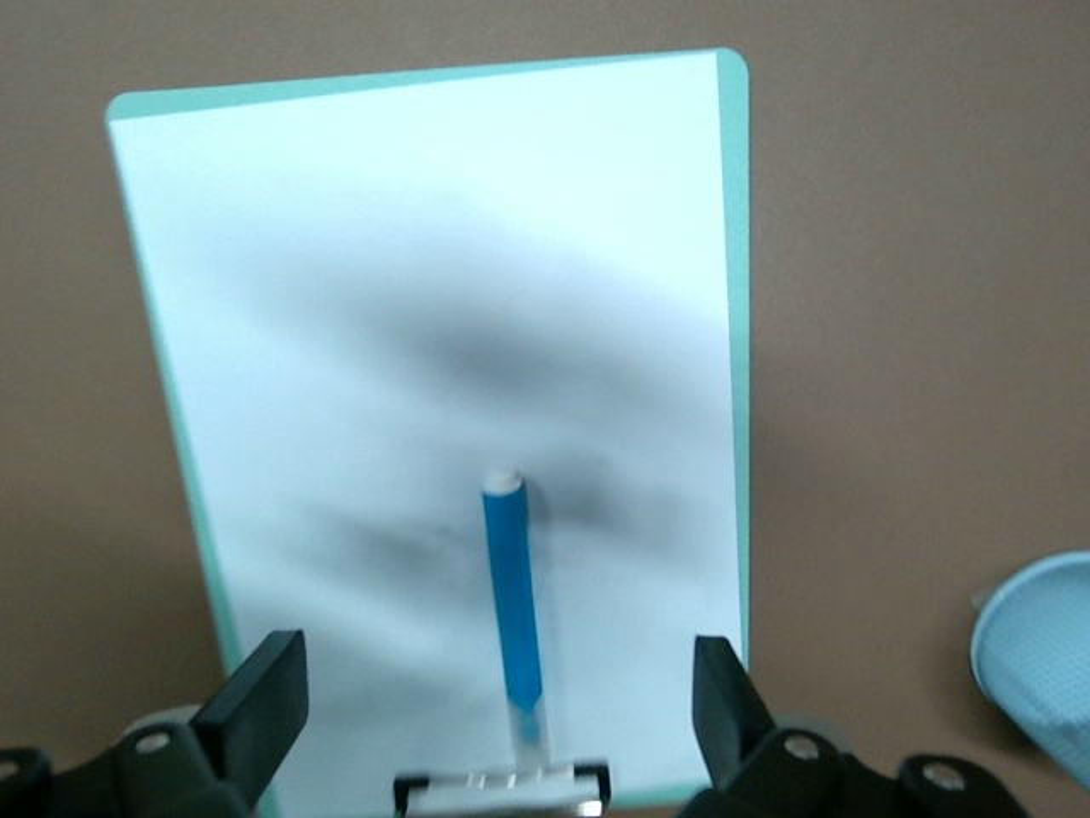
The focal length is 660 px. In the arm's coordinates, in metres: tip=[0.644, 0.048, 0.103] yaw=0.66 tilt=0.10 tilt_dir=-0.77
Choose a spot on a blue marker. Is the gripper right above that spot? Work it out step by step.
Blue marker: pixel (504, 489)
Where the gripper would land: (514, 518)
Offset right in the picture ≈ -0.003 m
Offset up in the picture ≈ 0.010 m
Picture right, in the arm's axes = (cos(yaw), sin(yaw)) = (cos(0.66), sin(0.66)) = (0.790, 0.613)
Picture up, in the arm's axes = (-sin(yaw), cos(yaw)) = (-0.613, 0.790)
Move = offset right × picture right + offset up × picture up = -0.003 × (0.790, 0.613) + 0.010 × (-0.613, 0.790) = (-0.009, 0.006) m
Goal = tip + move = (0.644, 0.048) + (-0.009, 0.006) = (0.635, 0.054) m
Length of the move = √((-0.009)² + 0.006²) = 0.011 m
Lined up (within 0.02 m)? 0.011 < 0.02, so yes
